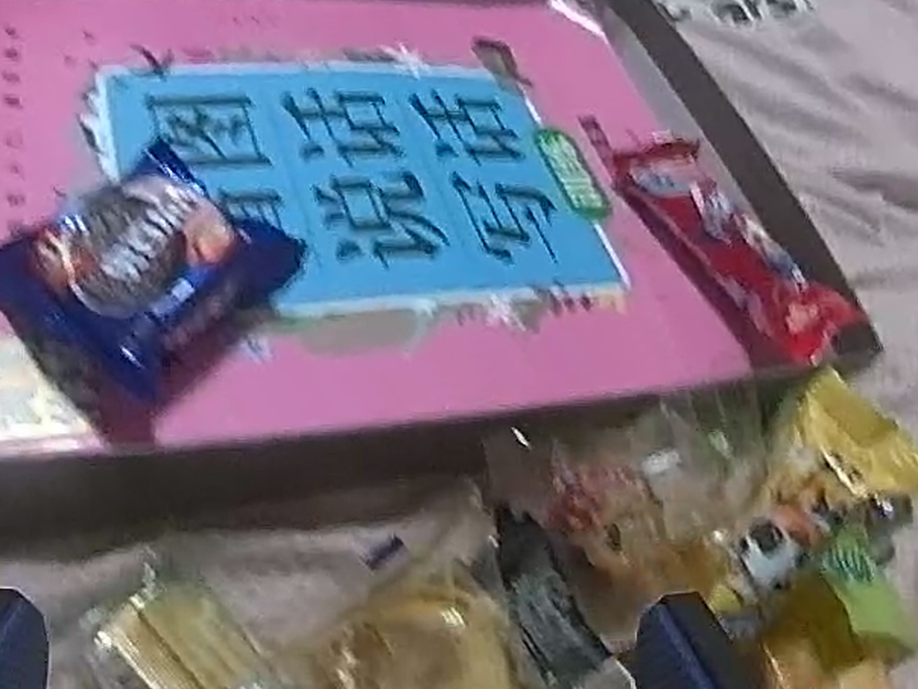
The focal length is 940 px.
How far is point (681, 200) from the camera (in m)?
0.32
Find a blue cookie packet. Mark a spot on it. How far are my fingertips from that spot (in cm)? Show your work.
Where the fingertips would meet: pixel (348, 600), depth ≈ 13.1 cm
Blue cookie packet: pixel (111, 292), depth ≈ 23.4 cm
Forward = object depth − fingertip depth = 23.4 − 13.1 = 10.3 cm
Right of the fingertips ≈ -6.1 cm
Down from the fingertips ≈ -5.1 cm
Straight-line distance = √(forward² + right² + down²) = √(10.3² + (-6.1)² + (-5.1)²) = 13.0 cm
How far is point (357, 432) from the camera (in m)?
0.22
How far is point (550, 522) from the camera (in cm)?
23.5
